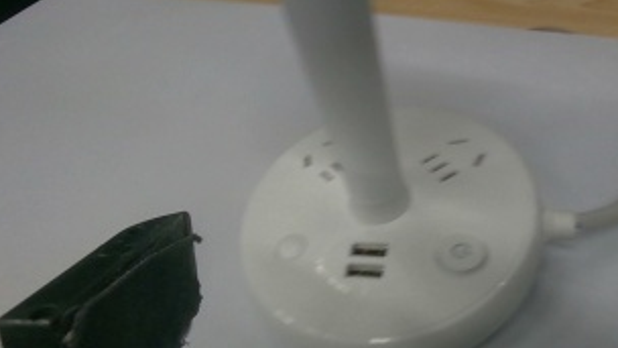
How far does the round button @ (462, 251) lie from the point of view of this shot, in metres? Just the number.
0.148
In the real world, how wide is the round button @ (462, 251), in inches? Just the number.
0.6
